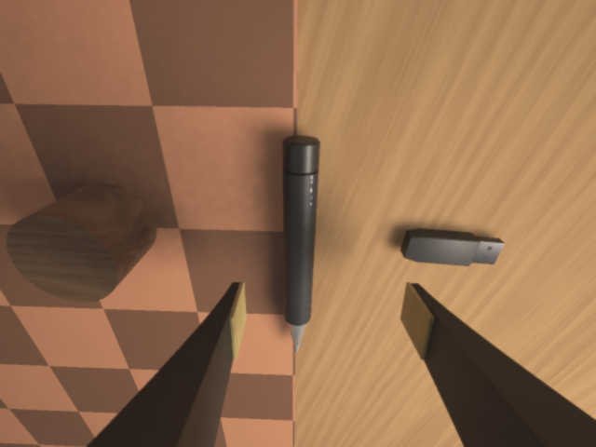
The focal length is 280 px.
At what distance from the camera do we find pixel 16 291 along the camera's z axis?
0.156 meters

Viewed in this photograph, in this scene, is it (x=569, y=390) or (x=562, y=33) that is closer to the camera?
(x=562, y=33)

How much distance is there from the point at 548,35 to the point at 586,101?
0.030 meters

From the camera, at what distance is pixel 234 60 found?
0.100 meters

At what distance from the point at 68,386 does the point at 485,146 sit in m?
0.288

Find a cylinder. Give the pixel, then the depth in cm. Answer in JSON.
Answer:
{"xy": [83, 242], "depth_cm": 10.1}

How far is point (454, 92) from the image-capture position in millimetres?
104

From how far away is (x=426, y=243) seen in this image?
0.125 metres

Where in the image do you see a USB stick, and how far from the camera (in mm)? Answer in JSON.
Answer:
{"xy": [450, 247], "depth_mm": 125}

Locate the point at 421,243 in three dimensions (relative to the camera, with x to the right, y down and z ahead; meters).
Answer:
(0.054, 0.009, 0.125)

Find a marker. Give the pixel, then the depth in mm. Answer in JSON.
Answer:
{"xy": [299, 229], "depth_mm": 115}

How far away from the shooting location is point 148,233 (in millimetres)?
126

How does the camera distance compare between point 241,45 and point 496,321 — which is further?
point 496,321

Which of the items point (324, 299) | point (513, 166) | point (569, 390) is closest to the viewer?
point (513, 166)

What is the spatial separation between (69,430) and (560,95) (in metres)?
0.370

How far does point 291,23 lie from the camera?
94mm

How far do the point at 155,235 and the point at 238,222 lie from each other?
41 millimetres

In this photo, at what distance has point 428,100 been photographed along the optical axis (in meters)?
0.105

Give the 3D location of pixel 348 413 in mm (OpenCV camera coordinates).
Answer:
(36, 136, 204)

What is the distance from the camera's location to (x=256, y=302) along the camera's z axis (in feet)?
0.505
